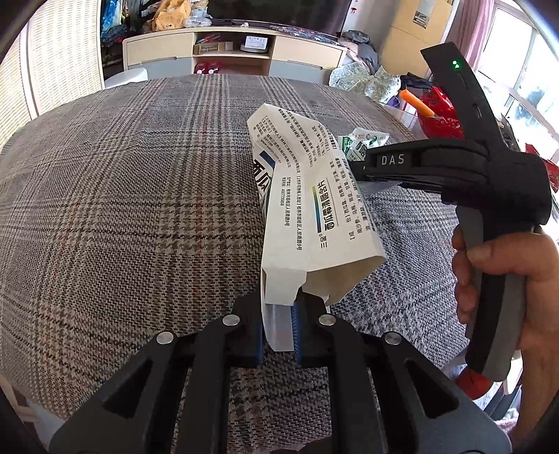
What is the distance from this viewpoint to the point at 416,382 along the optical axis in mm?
46

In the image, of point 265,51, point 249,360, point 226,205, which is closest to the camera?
point 249,360

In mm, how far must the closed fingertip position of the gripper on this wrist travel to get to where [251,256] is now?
25

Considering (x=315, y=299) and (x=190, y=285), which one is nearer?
(x=315, y=299)

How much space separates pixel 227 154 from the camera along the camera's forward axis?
19.6 cm

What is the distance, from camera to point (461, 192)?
8.1 cm

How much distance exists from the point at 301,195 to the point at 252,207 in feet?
0.176

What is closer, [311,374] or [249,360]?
[249,360]

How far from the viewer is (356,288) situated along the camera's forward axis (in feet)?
0.456

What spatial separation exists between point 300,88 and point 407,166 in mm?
364

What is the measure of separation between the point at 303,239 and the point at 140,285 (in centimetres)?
10.4

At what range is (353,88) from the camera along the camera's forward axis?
123.7cm

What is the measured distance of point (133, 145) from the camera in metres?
0.182

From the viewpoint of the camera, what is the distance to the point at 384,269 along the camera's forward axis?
0.502ft

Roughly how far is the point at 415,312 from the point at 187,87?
44.0cm

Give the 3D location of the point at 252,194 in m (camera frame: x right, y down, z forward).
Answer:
(-0.022, -0.025, 0.171)

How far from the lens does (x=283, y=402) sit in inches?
3.49

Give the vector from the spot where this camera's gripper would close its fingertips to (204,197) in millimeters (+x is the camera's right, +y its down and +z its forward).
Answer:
(-59, -56, 29)

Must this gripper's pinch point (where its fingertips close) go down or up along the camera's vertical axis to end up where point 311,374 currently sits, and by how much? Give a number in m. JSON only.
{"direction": "down", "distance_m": 0.051}

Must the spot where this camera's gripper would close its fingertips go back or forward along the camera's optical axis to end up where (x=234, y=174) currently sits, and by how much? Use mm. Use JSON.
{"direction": "forward", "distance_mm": 50}

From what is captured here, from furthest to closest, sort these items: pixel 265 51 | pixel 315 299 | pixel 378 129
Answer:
pixel 265 51 > pixel 378 129 > pixel 315 299

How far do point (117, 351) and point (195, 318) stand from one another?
0.186ft

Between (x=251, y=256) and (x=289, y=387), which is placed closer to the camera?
(x=289, y=387)

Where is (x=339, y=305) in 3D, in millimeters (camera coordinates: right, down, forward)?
(38, 52, 130)

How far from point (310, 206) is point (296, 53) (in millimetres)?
1448

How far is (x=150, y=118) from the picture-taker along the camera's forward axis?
0.218 metres

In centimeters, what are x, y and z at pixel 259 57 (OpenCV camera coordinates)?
(-13.1, -108.7, 108.3)
